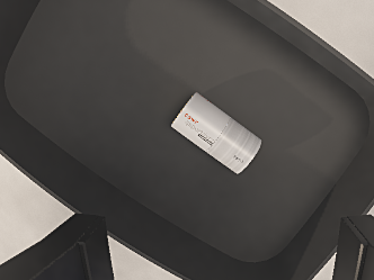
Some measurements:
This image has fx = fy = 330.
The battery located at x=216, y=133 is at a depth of 7.4 inches.
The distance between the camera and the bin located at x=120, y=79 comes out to 8.4 inches.
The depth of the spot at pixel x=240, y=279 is 8.3 inches.
